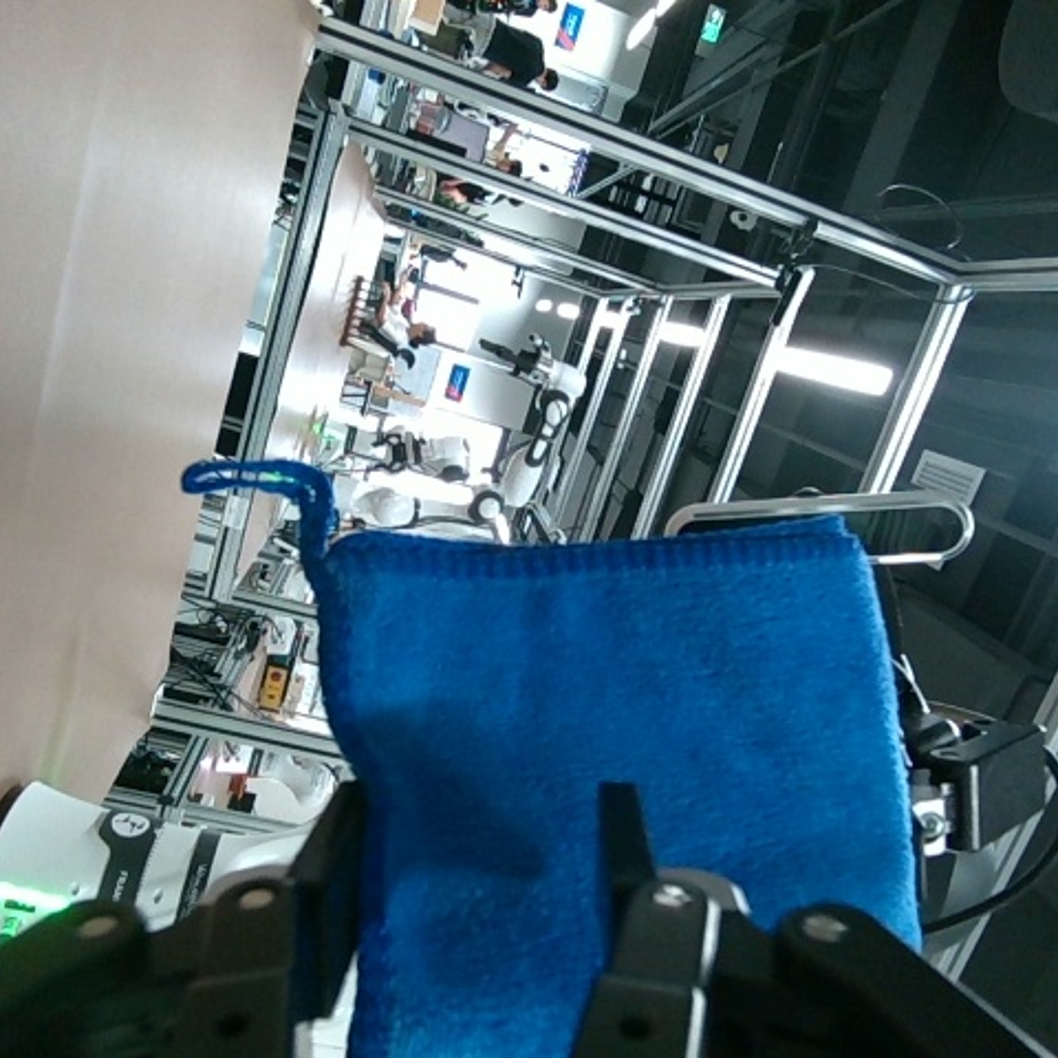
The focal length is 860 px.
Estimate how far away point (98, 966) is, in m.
0.10
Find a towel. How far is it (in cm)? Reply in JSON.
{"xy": [706, 671], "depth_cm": 17.0}
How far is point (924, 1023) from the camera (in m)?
0.09
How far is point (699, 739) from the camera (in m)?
0.17
